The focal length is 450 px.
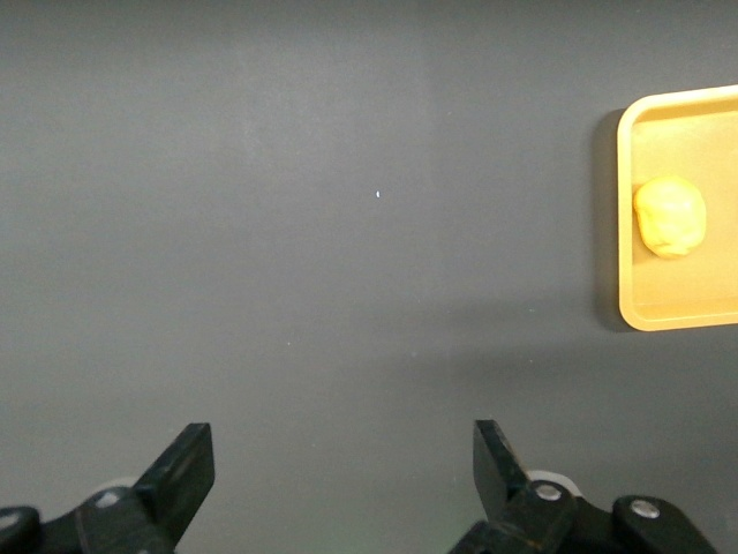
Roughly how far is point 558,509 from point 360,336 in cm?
46.6

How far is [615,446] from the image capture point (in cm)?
57.3

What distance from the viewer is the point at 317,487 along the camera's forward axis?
0.602 m

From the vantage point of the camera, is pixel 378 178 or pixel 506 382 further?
pixel 506 382

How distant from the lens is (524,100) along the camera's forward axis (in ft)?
1.649

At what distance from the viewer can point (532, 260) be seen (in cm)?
53.5

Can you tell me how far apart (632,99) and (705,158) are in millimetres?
108

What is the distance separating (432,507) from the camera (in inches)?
23.60

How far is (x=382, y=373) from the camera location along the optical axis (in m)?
0.568

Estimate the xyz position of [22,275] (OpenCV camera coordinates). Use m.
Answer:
(-0.445, -0.009, 0.563)

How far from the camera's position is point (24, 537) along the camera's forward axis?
0.309ft

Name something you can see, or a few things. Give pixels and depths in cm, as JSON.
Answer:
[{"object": "potato", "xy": [670, 216], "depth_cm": 48.0}, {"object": "tray", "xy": [629, 238], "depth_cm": 50.2}]

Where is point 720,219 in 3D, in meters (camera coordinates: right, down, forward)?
(0.404, -0.072, 0.515)

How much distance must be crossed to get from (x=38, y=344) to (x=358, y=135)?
1.621 ft

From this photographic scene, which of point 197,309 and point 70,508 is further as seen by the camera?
point 70,508

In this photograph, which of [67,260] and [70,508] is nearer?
[67,260]

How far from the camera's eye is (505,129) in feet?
1.670

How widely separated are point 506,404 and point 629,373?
15.6 centimetres
